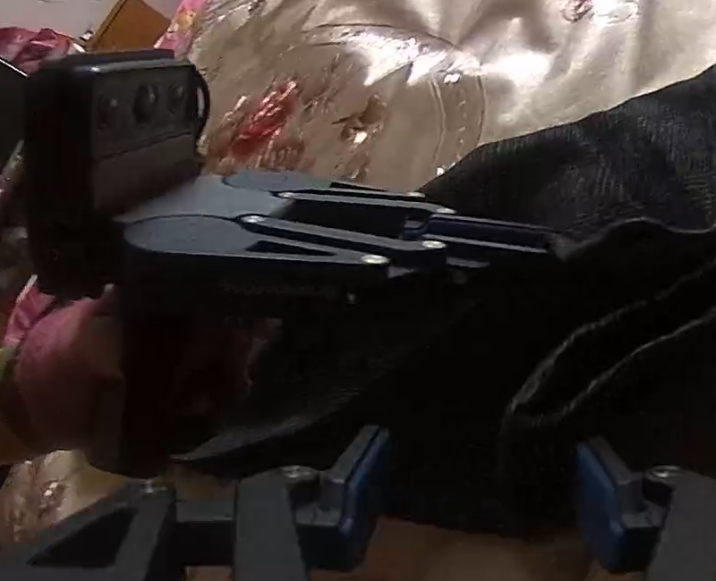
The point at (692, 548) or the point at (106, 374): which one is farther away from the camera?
The point at (106, 374).
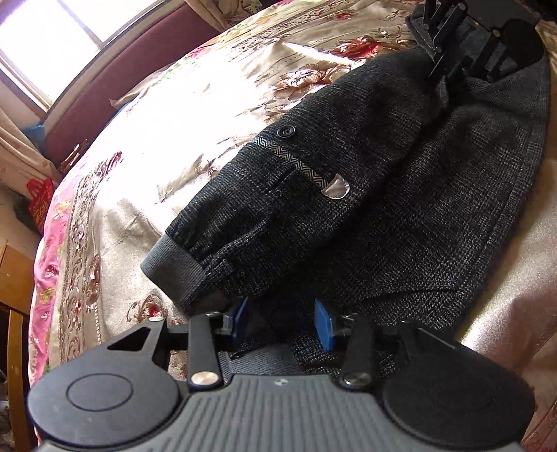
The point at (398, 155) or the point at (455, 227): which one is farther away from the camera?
The point at (398, 155).
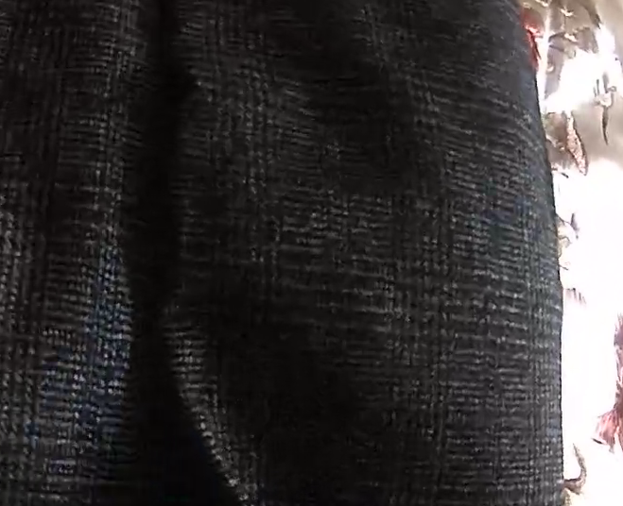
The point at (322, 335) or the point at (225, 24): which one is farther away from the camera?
The point at (225, 24).
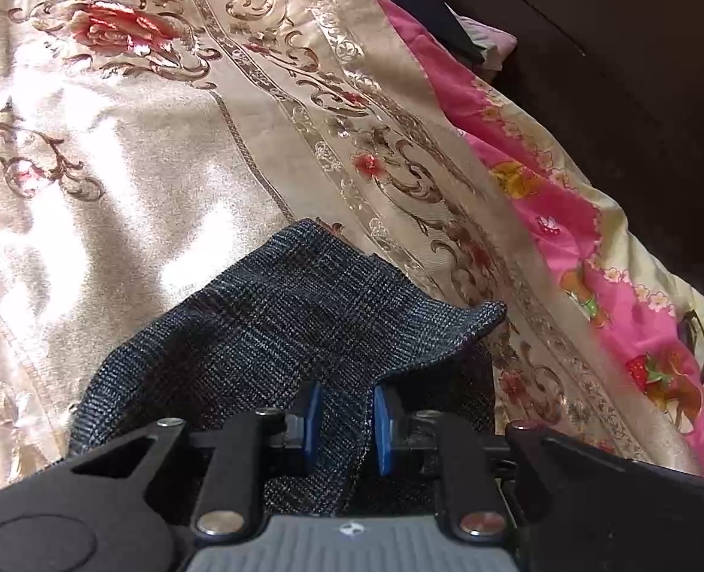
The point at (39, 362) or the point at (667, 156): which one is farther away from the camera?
The point at (667, 156).
